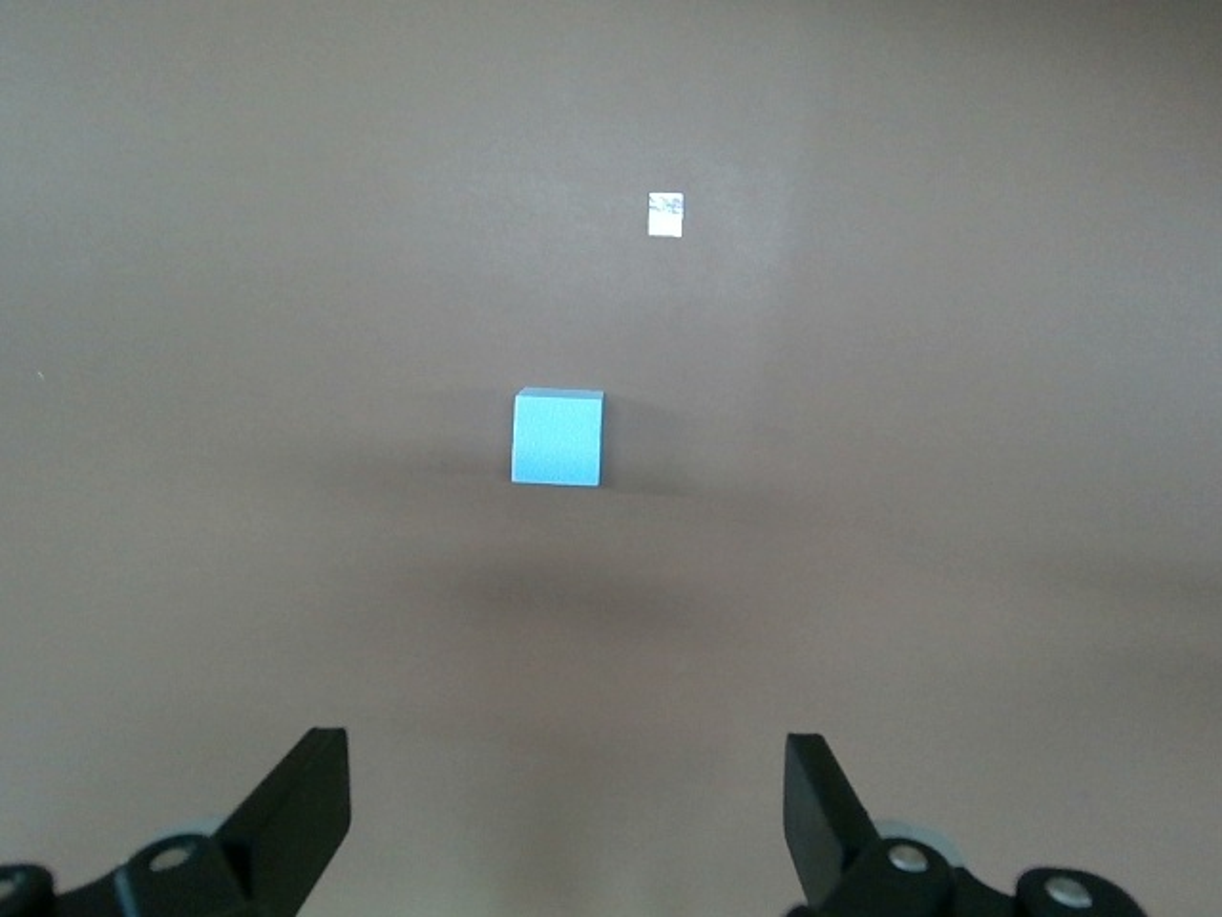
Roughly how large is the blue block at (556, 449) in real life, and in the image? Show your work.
Actual span ≈ 6.7 cm
Edge pixels: (555, 486), (559, 391)
Span in the image = √((559 − 555)² + (486 − 391)²) = 95 px
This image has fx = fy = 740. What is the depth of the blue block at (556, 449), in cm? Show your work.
Distance from the camera = focal length × actual span / span in the image = 740 × 6.7 / 95 = 52.2 cm
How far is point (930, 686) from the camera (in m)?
0.619
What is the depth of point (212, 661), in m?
0.605
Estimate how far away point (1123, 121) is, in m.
0.526
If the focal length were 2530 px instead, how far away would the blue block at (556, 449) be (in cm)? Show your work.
Distance from the camera = focal length × actual span / span in the image = 2530 × 6.7 / 95 = 178.4 cm
